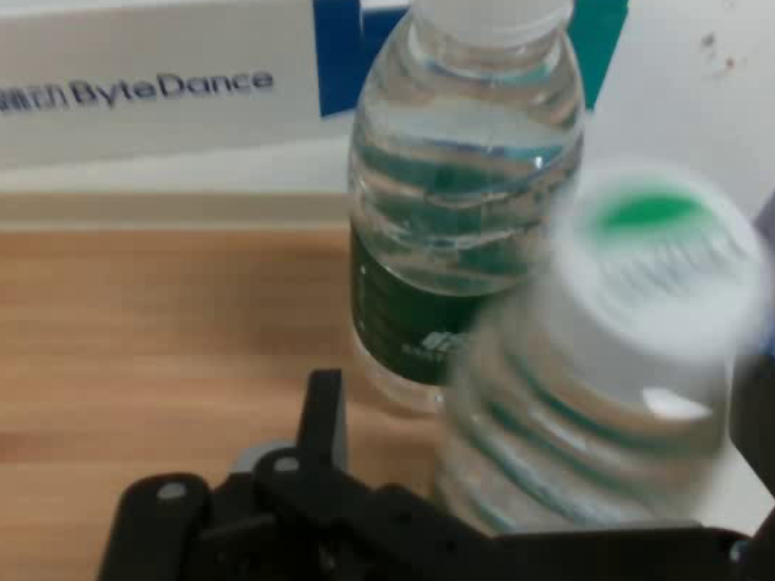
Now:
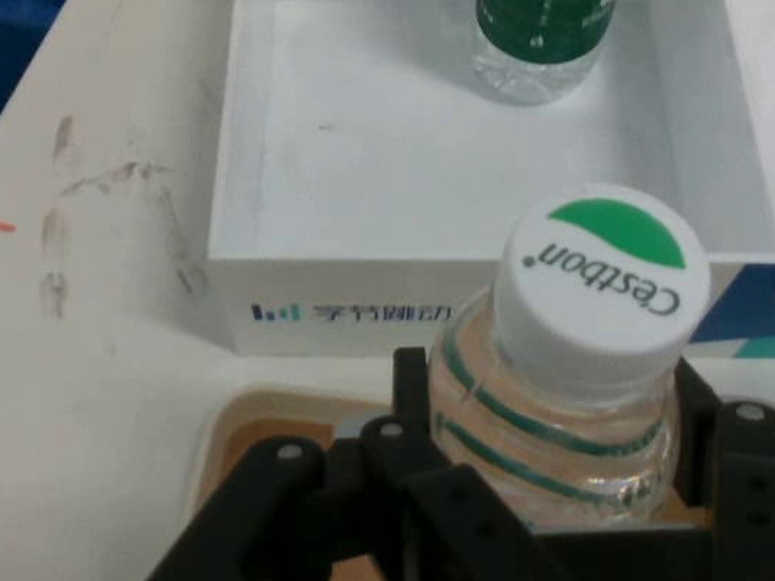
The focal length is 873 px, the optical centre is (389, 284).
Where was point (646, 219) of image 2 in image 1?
moved
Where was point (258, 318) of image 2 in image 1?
out of view
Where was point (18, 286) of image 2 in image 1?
out of view
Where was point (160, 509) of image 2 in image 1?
out of view
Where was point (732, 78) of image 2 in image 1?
out of view
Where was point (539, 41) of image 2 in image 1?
out of view
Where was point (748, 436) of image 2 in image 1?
on the gripper
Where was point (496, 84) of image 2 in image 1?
out of view
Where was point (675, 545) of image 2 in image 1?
on the gripper
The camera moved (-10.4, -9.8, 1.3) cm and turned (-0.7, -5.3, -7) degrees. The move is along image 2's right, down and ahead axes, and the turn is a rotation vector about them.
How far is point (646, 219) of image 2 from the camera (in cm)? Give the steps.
In image 1: it moved, so can't triangulate
Estimated depth ~ 14.9 cm
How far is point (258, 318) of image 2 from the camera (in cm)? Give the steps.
In image 1: out of view, so can't triangulate
Estimated depth ~ 33.2 cm
